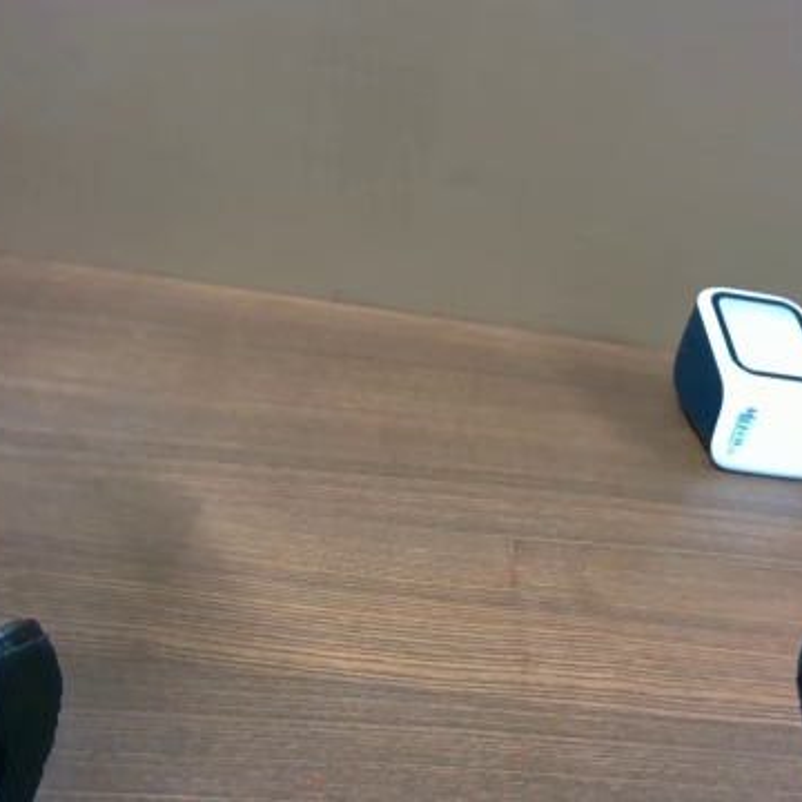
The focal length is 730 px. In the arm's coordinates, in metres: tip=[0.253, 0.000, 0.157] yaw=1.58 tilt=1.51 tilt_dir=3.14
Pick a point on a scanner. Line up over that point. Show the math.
Scanner: pixel (763, 384)
Going straight down, the gripper lands: below the picture
Error right in the picture ≈ 0.233 m
Error up in the picture ≈ 0.343 m
Picture right, in the arm's axes = (cos(yaw), sin(yaw)) = (cos(1.58), sin(1.58)) = (-0.009, 1.000)
Picture up, in the arm's axes = (-sin(yaw), cos(yaw)) = (-1.000, -0.009)
Move = error right × picture right + error up × picture up = 0.233 × (-0.009, 1.000) + 0.343 × (-1.000, -0.009) = (-0.345, 0.230) m
New position = tip + move = (0.253, 0.000) + (-0.345, 0.230) = (-0.092, 0.230) m
Length of the move = √((-0.345)² + 0.230²) = 0.415 m
Lined up to begin with (within 0.02 m)? 0.415 ≥ 0.02, so no
